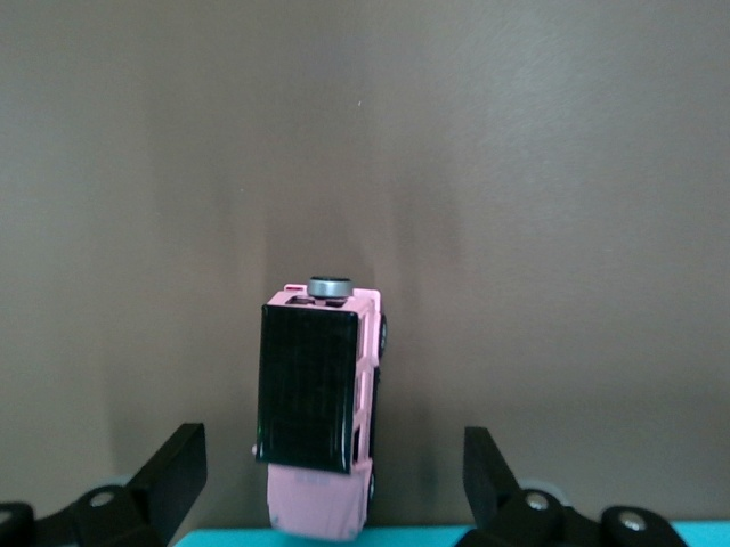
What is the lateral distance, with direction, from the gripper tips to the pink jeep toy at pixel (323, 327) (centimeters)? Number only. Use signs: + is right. -0.6
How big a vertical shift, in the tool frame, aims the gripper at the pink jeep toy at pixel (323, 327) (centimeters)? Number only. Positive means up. 3.8
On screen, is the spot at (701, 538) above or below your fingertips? below
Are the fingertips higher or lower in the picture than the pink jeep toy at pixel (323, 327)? lower
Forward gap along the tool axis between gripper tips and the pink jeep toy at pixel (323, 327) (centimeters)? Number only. 1.3
